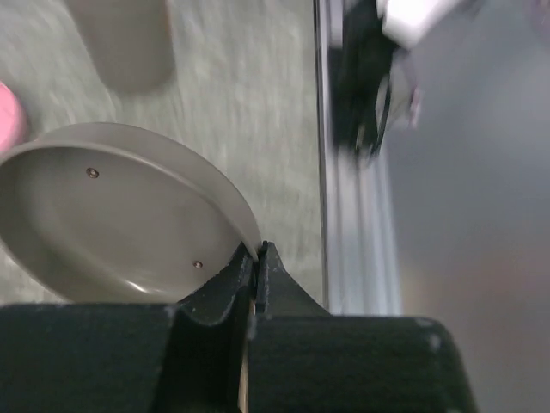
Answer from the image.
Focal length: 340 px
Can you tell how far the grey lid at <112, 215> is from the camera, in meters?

Looks like 0.152 meters.

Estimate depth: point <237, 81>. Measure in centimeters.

It's 49.1 centimeters away.

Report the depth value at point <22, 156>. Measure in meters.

Approximately 0.121 meters.

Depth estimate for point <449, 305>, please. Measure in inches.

The depth is 16.7 inches.

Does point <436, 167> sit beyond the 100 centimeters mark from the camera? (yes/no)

No

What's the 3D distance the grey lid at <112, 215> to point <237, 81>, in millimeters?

They're about 389 millimeters apart.

